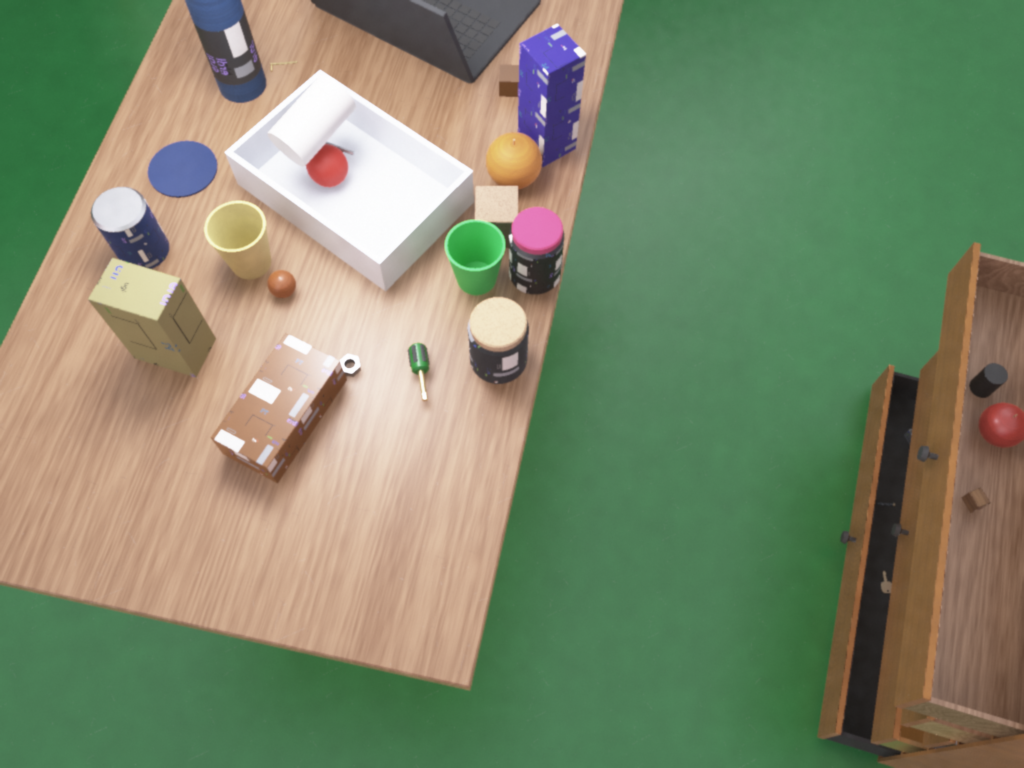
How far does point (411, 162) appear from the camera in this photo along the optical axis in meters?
1.449

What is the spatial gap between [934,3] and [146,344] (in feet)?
8.179

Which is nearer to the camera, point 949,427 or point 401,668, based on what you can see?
point 401,668

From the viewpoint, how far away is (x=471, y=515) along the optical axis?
1.223 meters

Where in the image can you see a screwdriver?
(419, 364)

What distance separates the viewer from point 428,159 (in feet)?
4.611

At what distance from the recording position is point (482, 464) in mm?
1252

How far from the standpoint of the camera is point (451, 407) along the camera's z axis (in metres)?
1.286

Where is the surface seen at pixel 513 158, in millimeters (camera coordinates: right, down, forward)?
(2, -327, 1373)

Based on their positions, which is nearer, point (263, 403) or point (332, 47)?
point (263, 403)

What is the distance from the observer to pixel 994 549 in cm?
155.7

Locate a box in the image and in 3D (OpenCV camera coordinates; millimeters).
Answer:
(550,91), at (53, -404, 1308)

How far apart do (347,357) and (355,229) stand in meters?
0.217

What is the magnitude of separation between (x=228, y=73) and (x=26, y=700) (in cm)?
132.3

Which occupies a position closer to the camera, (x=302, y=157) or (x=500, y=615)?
(x=302, y=157)

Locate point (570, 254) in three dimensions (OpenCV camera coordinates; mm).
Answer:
(146, -324, 2365)

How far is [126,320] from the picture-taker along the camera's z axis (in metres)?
1.187

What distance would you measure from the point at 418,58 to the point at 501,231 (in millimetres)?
390

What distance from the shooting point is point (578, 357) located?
2245 millimetres
